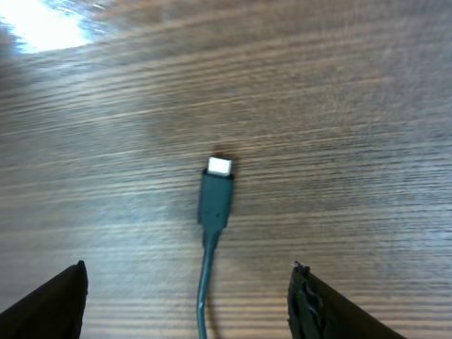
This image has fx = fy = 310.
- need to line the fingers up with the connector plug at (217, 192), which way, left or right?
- I'd say right.
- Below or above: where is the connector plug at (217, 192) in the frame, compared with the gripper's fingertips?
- In the frame, the connector plug at (217, 192) is above the gripper's fingertips.
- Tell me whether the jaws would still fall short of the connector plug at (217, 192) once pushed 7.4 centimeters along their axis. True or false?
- False
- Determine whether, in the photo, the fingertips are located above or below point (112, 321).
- The fingertips appear above point (112, 321) in the photo.
